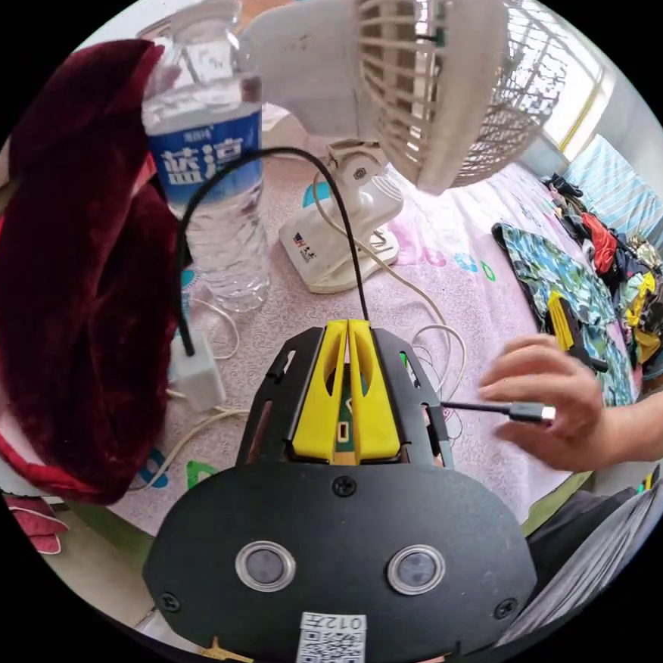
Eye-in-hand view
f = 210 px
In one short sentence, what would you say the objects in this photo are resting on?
The objects are resting on a pink patterned cloth.

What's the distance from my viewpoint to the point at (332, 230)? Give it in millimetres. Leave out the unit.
202

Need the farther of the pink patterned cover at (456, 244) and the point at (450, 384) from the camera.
pink patterned cover at (456, 244)

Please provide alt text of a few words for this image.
Hand holding a cable near a gripper

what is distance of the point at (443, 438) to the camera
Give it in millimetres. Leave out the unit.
63

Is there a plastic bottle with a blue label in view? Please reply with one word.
Yes

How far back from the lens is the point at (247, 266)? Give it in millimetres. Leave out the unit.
156

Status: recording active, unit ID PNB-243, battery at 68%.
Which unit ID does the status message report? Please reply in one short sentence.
The reported unit ID is PNB-243.

